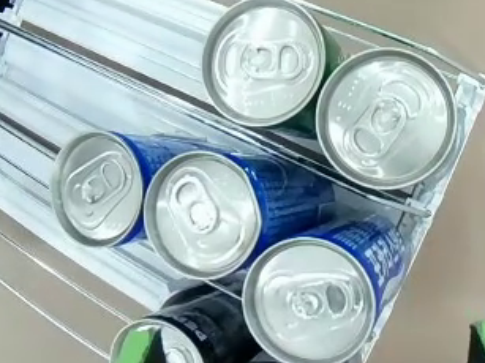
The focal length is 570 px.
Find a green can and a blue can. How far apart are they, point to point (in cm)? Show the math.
Green can: at (272, 56), depth ≈ 21.8 cm
Blue can: at (218, 205), depth ≈ 22.2 cm
Difference in the image plane ≈ 6.2 cm
Depth difference = 22.2 − 21.8 = 0.4 cm
Distance = √(difference in the image plane² + depth difference²) = √(6.2² + 0.4²) = 6.2 cm
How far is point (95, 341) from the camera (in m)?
0.399
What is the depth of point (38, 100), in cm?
41.1
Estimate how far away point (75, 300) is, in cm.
40.4
